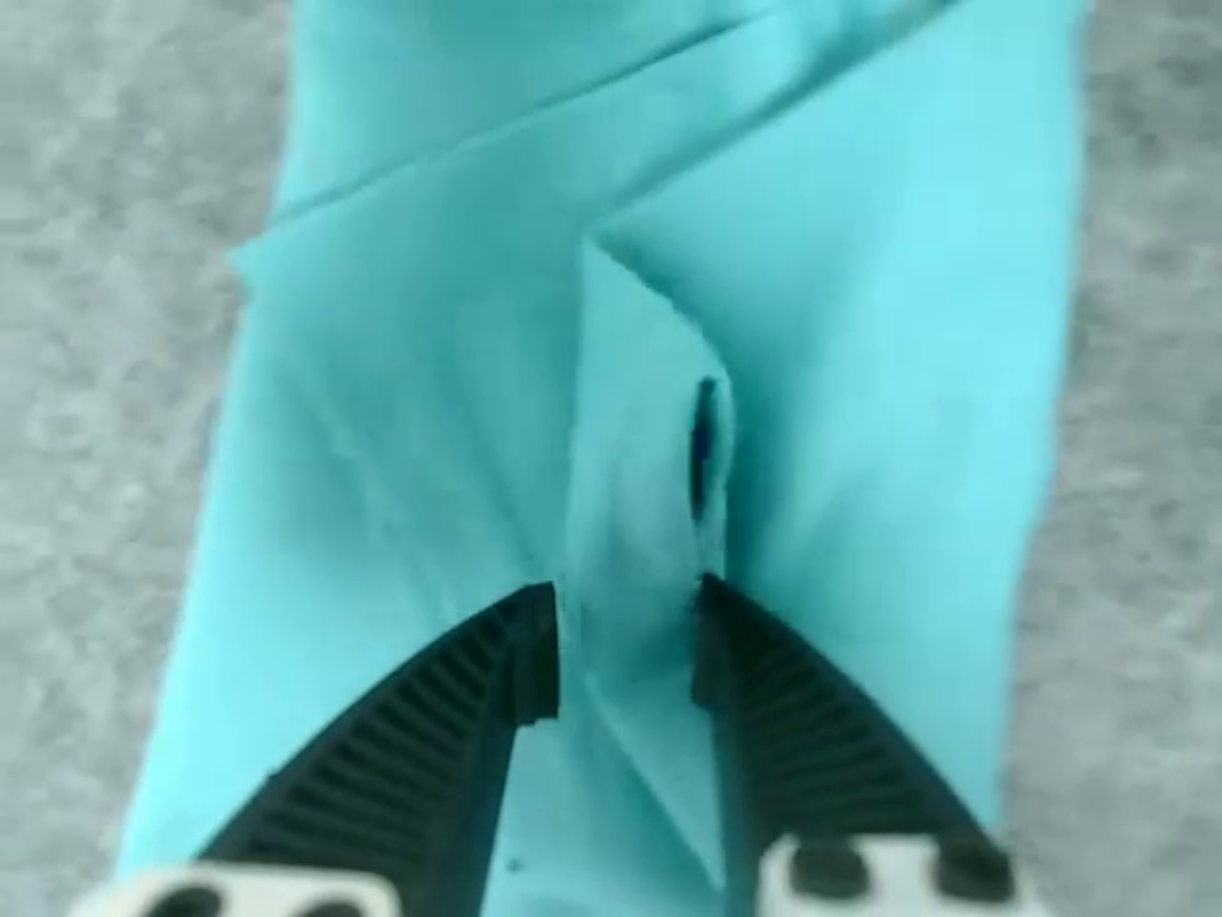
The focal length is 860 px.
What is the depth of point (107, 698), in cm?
16.1
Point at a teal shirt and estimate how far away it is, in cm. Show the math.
Position in the image: (380, 442)
Edge pixels: (228, 394), (1044, 487)
Span in the image = sqrt((1044 - 228)^2 + (487 - 394)^2) = 821 px
Actual span ≈ 13.2 cm
Distance = focal length * actual span / span in the image = 860 * 13.2 / 821 = 13.8 cm
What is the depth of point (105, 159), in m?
0.147
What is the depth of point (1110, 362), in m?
0.126
